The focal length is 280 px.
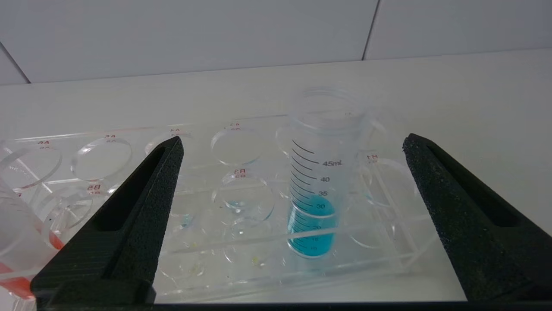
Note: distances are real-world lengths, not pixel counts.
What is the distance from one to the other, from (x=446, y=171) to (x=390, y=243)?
0.441 feet

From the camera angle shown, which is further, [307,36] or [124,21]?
[307,36]

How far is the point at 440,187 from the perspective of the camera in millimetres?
91

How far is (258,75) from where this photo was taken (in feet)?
1.127

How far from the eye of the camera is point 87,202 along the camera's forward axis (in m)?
0.224

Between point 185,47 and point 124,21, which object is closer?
point 124,21

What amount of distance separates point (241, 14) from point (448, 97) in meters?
0.258

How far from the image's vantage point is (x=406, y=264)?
0.198m

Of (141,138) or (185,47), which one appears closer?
(141,138)

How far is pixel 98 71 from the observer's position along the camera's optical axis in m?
0.322

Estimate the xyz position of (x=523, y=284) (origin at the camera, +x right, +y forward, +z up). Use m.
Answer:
(0.055, 0.061, -0.029)

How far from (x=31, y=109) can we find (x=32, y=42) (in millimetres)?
68

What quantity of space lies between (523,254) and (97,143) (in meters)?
0.306

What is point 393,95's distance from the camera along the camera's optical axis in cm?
32.7

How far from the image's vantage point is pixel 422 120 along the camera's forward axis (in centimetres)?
30.1

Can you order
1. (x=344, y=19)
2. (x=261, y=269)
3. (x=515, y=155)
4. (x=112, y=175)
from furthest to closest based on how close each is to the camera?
(x=344, y=19)
(x=515, y=155)
(x=112, y=175)
(x=261, y=269)

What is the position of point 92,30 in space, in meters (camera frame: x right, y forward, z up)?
(-0.189, 0.287, 0.128)

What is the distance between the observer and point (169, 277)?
185 millimetres

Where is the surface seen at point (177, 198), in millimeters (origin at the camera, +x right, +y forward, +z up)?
(-78, 225, -36)

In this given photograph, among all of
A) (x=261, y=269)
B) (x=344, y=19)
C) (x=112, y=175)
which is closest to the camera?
(x=261, y=269)

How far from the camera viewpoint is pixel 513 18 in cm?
35.8

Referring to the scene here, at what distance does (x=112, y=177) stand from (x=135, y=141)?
4.3cm

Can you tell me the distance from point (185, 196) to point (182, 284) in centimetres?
6.8
